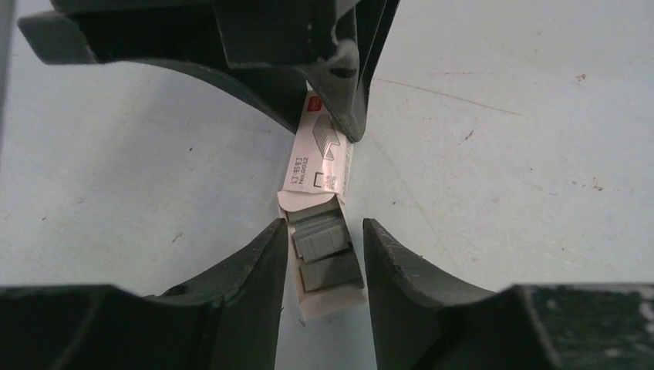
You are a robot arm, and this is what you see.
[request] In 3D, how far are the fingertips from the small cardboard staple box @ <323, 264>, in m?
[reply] 0.018 m
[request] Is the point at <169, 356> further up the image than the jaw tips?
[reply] no
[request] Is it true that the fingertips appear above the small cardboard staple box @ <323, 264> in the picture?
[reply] yes
